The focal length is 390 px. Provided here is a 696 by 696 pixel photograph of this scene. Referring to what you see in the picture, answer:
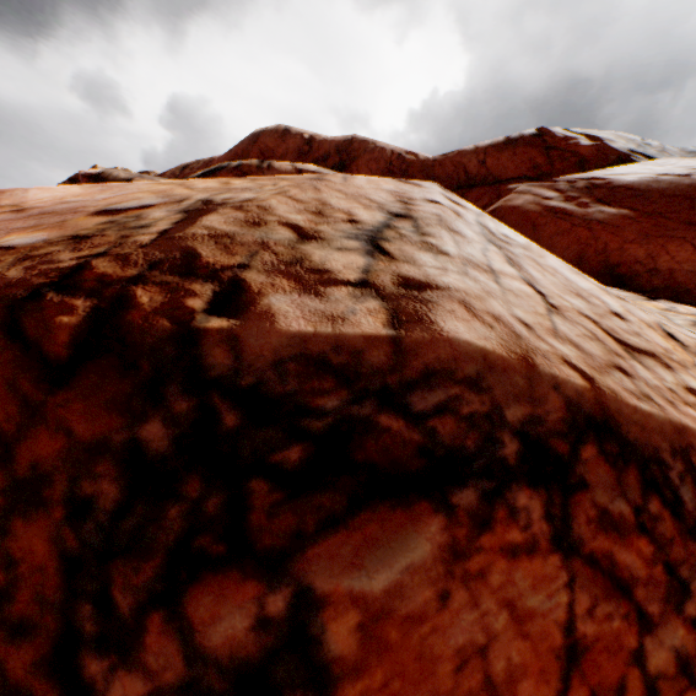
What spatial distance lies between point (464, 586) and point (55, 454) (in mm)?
2394

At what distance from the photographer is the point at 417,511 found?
232 cm

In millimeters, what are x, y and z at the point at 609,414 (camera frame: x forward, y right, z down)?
(3080, 2041, 519)

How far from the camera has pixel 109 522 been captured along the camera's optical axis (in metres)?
1.94

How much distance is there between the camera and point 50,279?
245 cm

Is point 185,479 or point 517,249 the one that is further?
point 517,249

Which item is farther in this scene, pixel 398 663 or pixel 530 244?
pixel 530 244

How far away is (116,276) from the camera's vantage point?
8.30 ft

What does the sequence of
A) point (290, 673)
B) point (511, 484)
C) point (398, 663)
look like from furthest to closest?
point (511, 484), point (398, 663), point (290, 673)

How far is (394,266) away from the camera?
130 inches

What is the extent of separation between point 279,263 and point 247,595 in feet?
7.18

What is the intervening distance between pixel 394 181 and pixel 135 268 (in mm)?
3603

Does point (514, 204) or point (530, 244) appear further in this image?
point (514, 204)

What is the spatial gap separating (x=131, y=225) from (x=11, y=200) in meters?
2.42

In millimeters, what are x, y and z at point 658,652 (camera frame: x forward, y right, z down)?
(2761, 2211, 2169)

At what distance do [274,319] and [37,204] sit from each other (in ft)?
13.2

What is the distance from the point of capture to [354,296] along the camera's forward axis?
2.83 metres

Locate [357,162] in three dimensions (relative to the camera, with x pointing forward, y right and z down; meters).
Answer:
(16.79, 0.40, -7.80)

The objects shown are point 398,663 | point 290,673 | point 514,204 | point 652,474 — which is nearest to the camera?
point 290,673

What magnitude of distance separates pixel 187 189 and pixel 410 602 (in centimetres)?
475

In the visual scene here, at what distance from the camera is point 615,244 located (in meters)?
10.1

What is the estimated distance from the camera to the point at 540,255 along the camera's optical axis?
16.4ft

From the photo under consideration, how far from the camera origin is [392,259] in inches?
134
